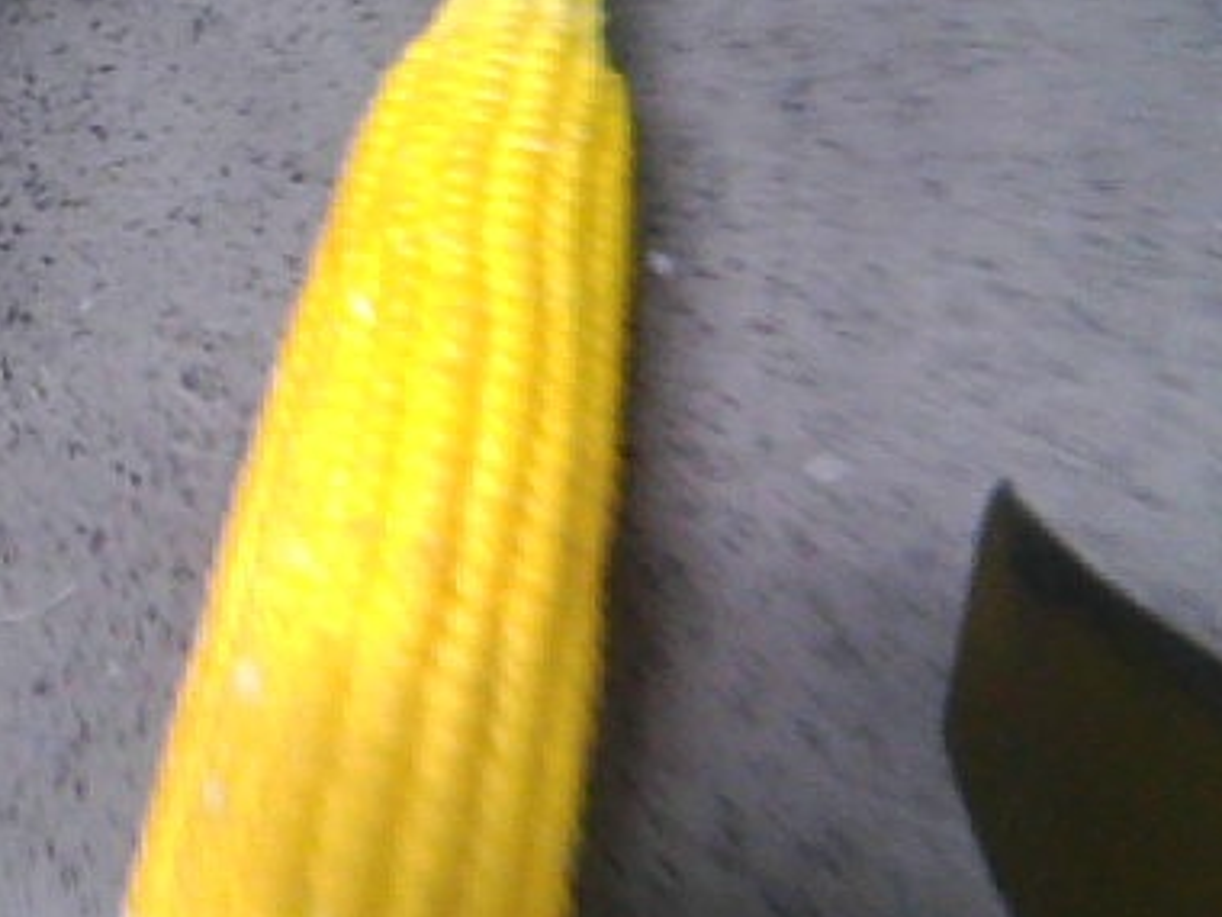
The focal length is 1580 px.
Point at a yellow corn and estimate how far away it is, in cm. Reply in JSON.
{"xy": [352, 867], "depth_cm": 17.5}
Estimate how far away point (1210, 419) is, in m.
0.23
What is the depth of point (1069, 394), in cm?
23.0
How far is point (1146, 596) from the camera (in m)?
0.22
